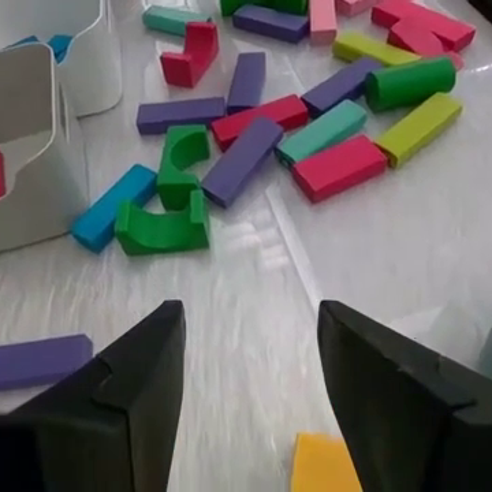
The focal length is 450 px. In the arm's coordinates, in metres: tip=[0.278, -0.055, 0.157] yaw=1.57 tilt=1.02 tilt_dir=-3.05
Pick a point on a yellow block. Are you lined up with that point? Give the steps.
Yellow block: at (325, 462)
Spot straight below the gripper: (267, 462)
Gap right in the picture ≈ 0.028 m
Gap up in the picture ≈ -0.003 m
Picture right, in the arm's axes = (cos(yaw), sin(yaw)) = (cos(1.57), sin(1.57)) = (0.001, 1.000)
Picture up, in the arm's axes = (-sin(yaw), cos(yaw)) = (-1.000, 0.001)
Move = gap right * picture right + gap up * picture up = 0.028 * (0.001, 1.000) + (-0.003) * (-1.000, 0.001) = (0.003, 0.028) m
New position = tip + move = (0.278, -0.055) + (0.003, 0.028) = (0.281, -0.027) m
Distance to move = sqrt(0.003^2 + 0.028^2) = 0.028 m
Lined up (within 0.02 m)? 0.028 >= 0.02, so no
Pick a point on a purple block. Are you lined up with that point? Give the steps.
Purple block: at (26, 365)
Spot straight below the gripper: (267, 462)
Gap right in the picture ≈ -0.139 m
Gap up in the picture ≈ 0.054 m
Picture right, in the arm's axes = (cos(yaw), sin(yaw)) = (cos(1.57), sin(1.57)) = (0.001, 1.000)
Picture up, in the arm's axes = (-sin(yaw), cos(yaw)) = (-1.000, 0.001)
Move = gap right * picture right + gap up * picture up = -0.139 * (0.001, 1.000) + 0.054 * (-1.000, 0.001) = (-0.054, -0.139) m
New position = tip + move = (0.278, -0.055) + (-0.054, -0.139) = (0.224, -0.194) m
Distance to move = sqrt((-0.054)^2 + (-0.139)^2) = 0.149 m
Lined up (within 0.02 m)? 0.149 >= 0.02, so no
